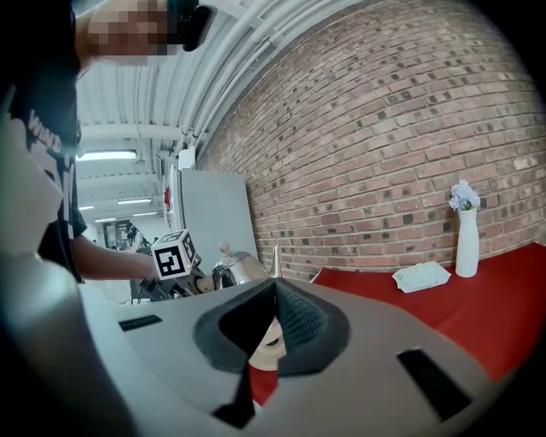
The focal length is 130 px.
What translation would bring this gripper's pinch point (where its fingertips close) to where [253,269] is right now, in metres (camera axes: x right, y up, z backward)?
(-0.033, -0.054, -0.137)

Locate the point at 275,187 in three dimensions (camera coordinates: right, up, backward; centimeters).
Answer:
(1.6, 19.7, -88.4)

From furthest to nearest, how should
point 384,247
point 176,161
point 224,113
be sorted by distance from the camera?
point 176,161
point 224,113
point 384,247

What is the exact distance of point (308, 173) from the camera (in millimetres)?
698

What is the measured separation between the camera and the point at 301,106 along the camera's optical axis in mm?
656

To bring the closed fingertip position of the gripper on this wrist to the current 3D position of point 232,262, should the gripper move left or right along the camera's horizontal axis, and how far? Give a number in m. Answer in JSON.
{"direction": "left", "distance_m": 0.076}

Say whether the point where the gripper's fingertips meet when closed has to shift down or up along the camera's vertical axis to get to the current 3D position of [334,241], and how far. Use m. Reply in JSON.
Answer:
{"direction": "down", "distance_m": 0.081}

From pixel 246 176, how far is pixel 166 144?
227.8cm

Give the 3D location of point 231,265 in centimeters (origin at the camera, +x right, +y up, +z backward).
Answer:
(-8.3, -9.8, -23.9)

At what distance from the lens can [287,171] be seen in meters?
0.802

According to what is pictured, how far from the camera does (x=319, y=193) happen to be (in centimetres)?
66.6

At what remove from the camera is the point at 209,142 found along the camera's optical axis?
1.789 m

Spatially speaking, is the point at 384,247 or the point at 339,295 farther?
the point at 384,247

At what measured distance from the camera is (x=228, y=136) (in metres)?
1.323

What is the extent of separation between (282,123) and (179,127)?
78.96 inches

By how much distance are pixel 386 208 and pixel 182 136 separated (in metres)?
2.348

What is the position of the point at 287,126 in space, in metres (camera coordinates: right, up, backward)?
(0.089, 0.591, -0.756)

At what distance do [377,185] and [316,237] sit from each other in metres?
0.407

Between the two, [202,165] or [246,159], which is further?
[202,165]

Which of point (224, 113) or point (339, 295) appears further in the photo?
point (224, 113)

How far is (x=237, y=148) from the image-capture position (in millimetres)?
1191

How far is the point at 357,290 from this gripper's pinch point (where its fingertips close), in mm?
510

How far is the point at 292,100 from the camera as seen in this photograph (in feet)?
2.270

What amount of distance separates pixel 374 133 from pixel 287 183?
0.544 m

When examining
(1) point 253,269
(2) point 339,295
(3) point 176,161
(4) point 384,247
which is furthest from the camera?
(3) point 176,161

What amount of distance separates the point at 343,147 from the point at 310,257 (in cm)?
63.6

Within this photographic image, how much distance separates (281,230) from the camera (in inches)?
34.97
